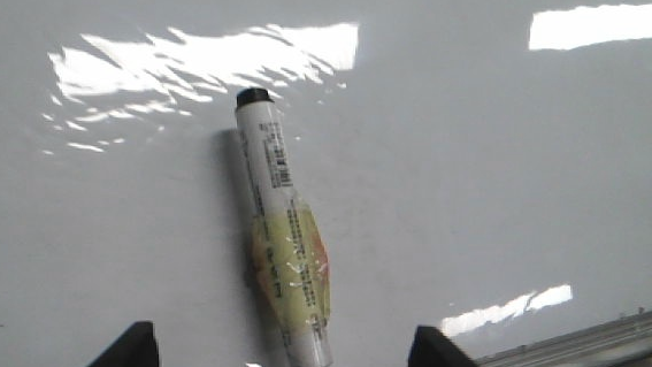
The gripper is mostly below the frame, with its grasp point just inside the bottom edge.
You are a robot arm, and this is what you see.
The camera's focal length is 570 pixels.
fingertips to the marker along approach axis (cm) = 8.5
